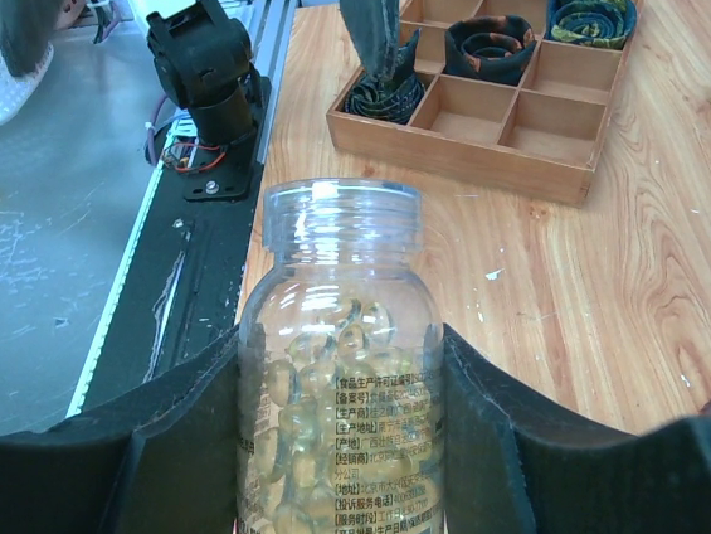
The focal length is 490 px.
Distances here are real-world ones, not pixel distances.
* **distance the spot at pixel [155, 238] to the spot at pixel [84, 380]:** 0.15 m
* **the spot at pixel [589, 529] depth (from camera):** 0.05 m
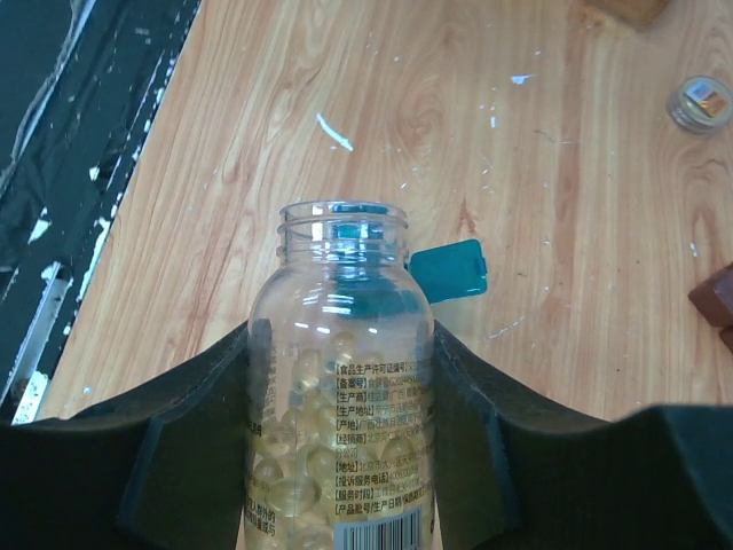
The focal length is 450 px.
* **distance the spot at pixel [452, 123] to the spot at pixel [716, 253]:** 0.19 m
* **the spot at pixel [113, 391] depth (from camera):** 0.23 m
